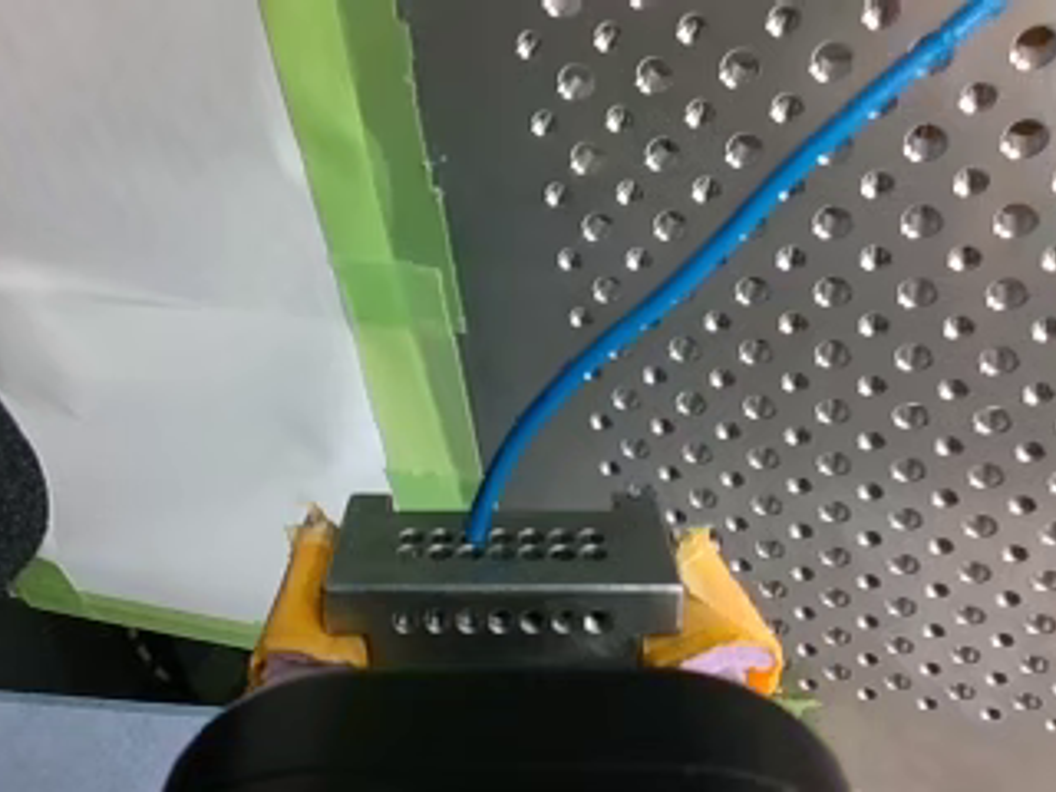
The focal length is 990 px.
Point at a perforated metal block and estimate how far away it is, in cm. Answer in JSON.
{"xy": [552, 598], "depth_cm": 11.4}
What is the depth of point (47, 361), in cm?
44.7
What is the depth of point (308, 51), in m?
0.270
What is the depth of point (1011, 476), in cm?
27.8
